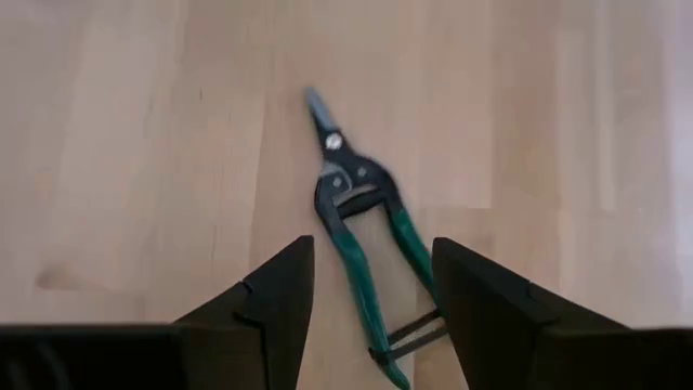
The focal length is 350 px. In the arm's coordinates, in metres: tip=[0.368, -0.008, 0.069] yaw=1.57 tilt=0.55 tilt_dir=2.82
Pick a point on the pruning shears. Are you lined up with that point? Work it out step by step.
Pruning shears: at (357, 265)
Going straight down, the gripper lands at: (335, 252)
Offset right in the picture ≈ 0.012 m
Offset up in the picture ≈ -0.007 m
Picture right, in the arm's axes = (cos(yaw), sin(yaw)) = (cos(1.57), sin(1.57)) = (0.001, 1.000)
Picture up, in the arm's axes = (-sin(yaw), cos(yaw)) = (-1.000, 0.001)
Move = offset right × picture right + offset up × picture up = 0.012 × (0.001, 1.000) + (-0.007) × (-1.000, 0.001) = (0.007, 0.012) m
Target = tip + move = (0.368, -0.008) + (0.007, 0.012) = (0.375, 0.004) m
Distance to move = √(0.007² + 0.012²) = 0.014 m
Lined up (within 0.02 m)? 0.014 < 0.02, so yes
